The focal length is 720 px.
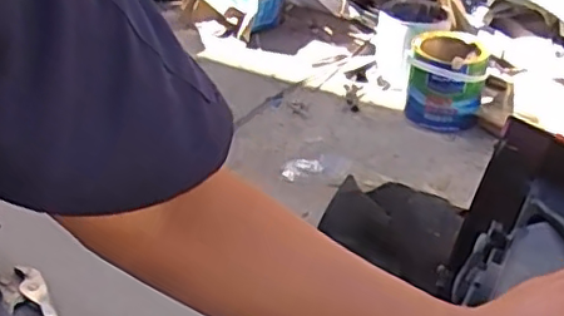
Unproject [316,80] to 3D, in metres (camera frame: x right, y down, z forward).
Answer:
(0.076, -0.171, 1.598)

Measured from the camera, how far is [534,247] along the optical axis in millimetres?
648

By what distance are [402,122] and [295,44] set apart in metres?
0.427

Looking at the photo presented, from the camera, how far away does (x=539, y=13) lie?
1.592m

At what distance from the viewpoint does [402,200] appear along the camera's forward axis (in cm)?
113.8

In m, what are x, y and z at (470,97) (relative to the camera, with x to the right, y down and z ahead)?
(0.359, -0.116, 1.368)

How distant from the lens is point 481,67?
1.306 metres

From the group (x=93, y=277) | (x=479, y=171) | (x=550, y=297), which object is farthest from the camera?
(x=479, y=171)

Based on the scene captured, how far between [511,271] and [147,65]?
433mm

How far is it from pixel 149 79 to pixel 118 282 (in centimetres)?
70.8

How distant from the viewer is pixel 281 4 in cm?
181.1

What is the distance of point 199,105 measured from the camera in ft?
1.167

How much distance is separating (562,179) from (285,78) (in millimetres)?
1014

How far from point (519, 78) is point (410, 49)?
0.708ft

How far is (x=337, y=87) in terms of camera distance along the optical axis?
5.144 feet

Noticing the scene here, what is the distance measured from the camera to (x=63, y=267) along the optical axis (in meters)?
0.979

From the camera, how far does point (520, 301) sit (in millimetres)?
462

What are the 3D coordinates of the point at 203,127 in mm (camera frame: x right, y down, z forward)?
(-39, -15, 361)

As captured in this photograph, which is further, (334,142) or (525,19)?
(525,19)

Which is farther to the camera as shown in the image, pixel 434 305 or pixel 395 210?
pixel 395 210

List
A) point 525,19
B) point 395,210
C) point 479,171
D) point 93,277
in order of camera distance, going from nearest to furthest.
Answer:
point 93,277 < point 395,210 < point 479,171 < point 525,19

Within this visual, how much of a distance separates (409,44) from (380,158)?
25.9cm

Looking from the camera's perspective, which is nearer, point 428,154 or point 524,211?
point 524,211
